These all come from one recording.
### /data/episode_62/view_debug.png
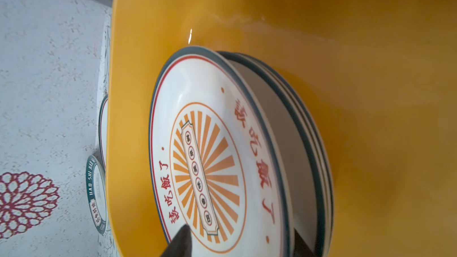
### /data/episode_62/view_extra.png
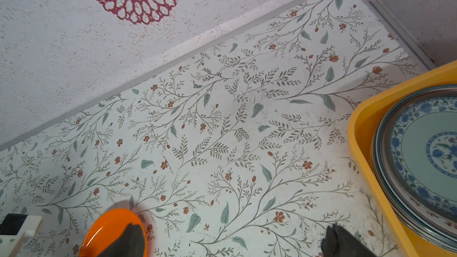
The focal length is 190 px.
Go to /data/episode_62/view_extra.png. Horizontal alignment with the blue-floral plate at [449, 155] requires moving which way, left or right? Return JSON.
{"answer": "right"}
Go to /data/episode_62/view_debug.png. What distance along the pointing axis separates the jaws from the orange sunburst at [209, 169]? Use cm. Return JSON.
{"answer_cm": 4.4}
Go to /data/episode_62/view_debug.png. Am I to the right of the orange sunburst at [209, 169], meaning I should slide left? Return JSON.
{"answer": true}
